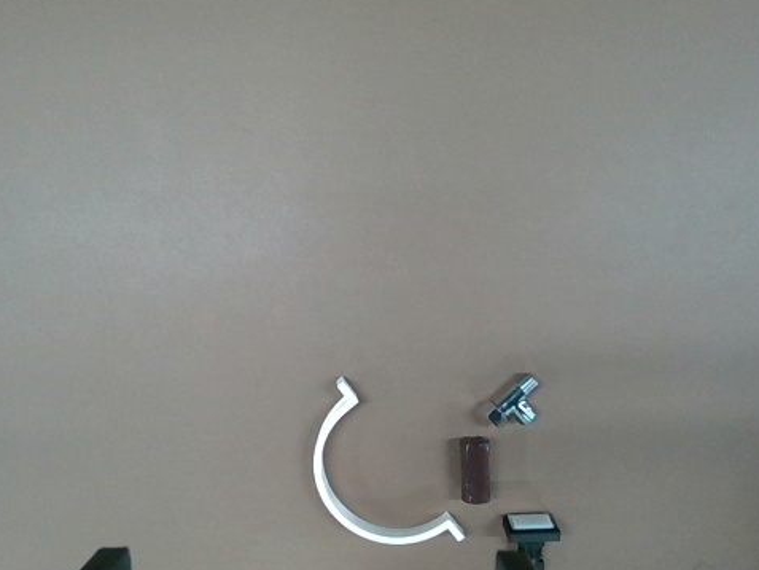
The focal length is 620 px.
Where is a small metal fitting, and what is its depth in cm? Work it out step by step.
Pixel: (511, 408)
Endpoints: (510, 422), (515, 376)
Apparent size = √((515 − 510)² + (422 − 376)²) = 46 px
Actual size ≈ 4.6 cm
Depth = focal length × actual size / apparent size = 620 × 4.6 / 46 = 62.0 cm
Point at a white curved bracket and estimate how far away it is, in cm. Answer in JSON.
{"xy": [384, 535], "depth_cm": 61.4}
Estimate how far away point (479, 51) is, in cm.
57.7
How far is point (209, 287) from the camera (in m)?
0.61
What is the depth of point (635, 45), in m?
0.57
